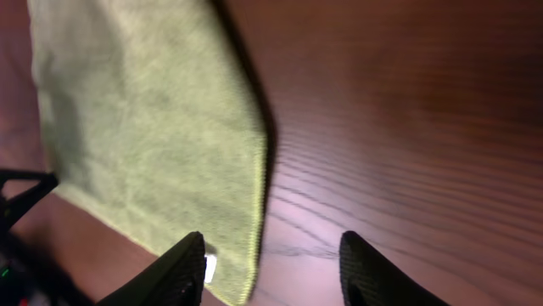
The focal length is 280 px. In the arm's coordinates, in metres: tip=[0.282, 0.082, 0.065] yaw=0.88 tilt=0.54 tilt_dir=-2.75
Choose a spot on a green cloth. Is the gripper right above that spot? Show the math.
Green cloth: at (153, 128)
Where the gripper would land: (332, 189)
Error right in the picture ≈ -0.151 m
Error up in the picture ≈ 0.028 m
Picture right, in the arm's axes = (cos(yaw), sin(yaw)) = (cos(0.88), sin(0.88)) = (0.637, 0.771)
Picture up, in the arm's axes = (-sin(yaw), cos(yaw)) = (-0.771, 0.637)
Move = error right * picture right + error up * picture up = -0.151 * (0.637, 0.771) + 0.028 * (-0.771, 0.637) = (-0.118, -0.099) m
Target = tip + move = (0.282, 0.082) + (-0.118, -0.099) = (0.164, -0.017) m
Length of the move = sqrt((-0.118)^2 + (-0.099)^2) = 0.154 m
Lined up (within 0.02 m)? 0.154 >= 0.02, so no
